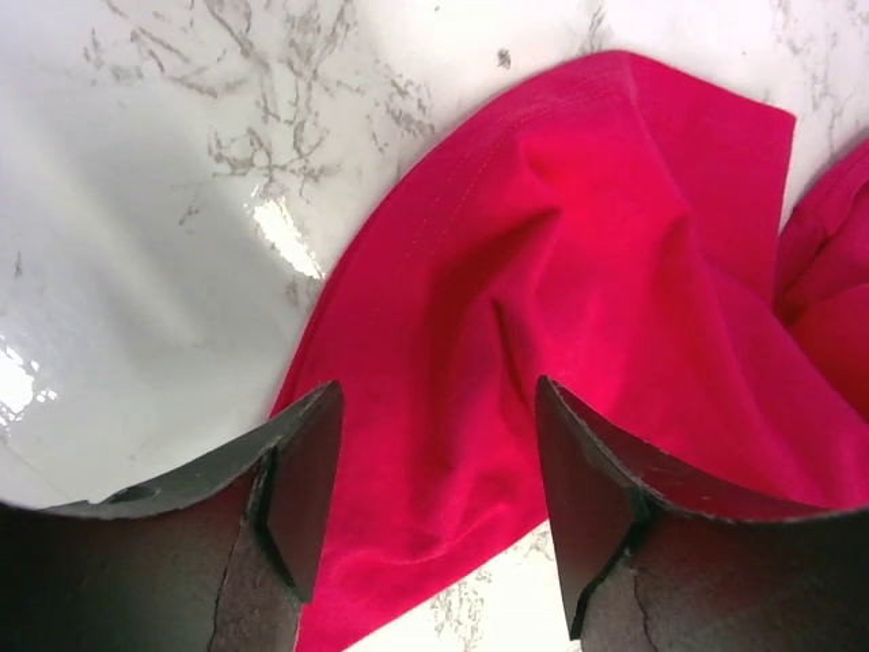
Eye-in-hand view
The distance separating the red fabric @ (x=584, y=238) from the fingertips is 0.083 meters.
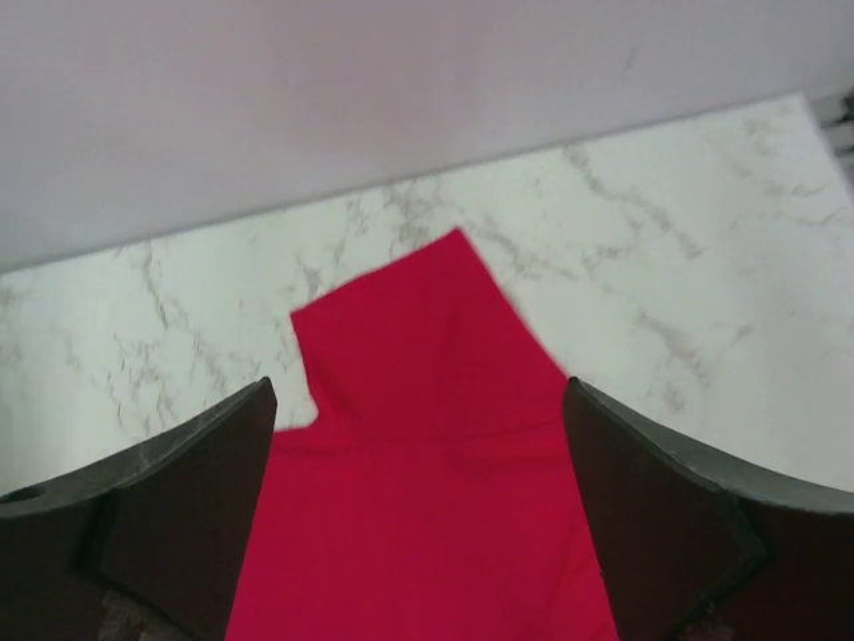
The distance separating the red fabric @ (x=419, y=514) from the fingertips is 0.259 meters.
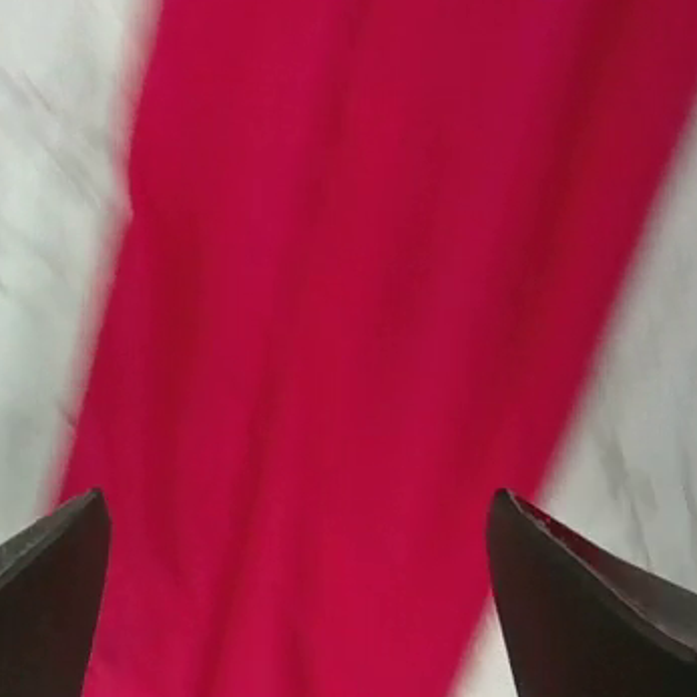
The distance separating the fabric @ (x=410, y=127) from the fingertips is 0.141 meters.
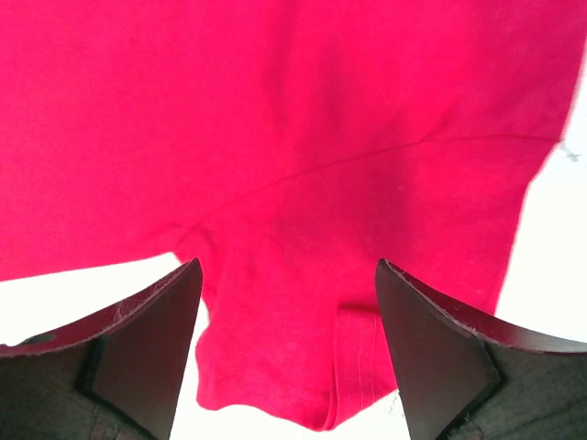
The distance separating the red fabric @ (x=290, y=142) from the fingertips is 0.076 meters.
